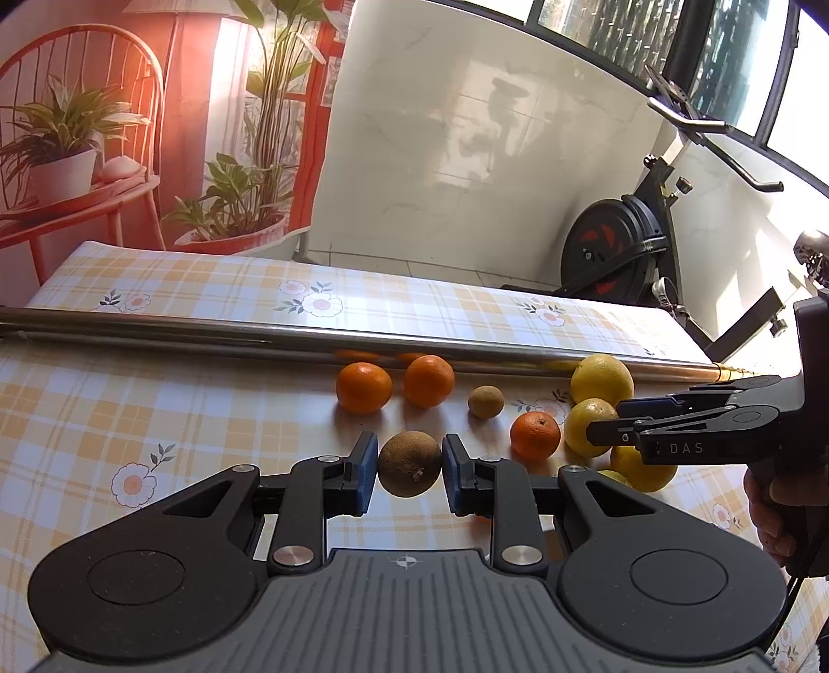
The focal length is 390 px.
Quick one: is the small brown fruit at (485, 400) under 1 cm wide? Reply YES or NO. NO
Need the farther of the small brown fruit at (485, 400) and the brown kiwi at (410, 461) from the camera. The small brown fruit is more distant.
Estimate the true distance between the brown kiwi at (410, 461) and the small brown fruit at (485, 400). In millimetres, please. Close to 159 mm.
